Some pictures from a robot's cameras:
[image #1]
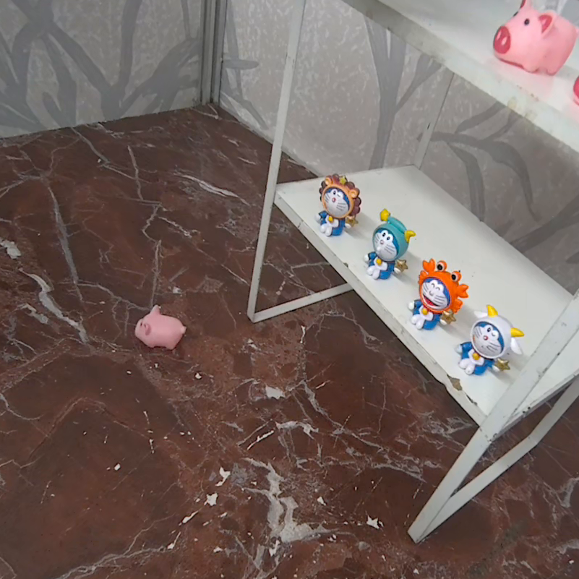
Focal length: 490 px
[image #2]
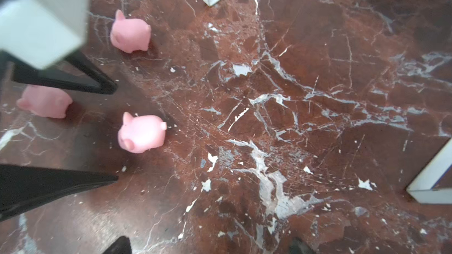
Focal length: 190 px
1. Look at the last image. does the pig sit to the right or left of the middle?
left
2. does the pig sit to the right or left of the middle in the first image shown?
right
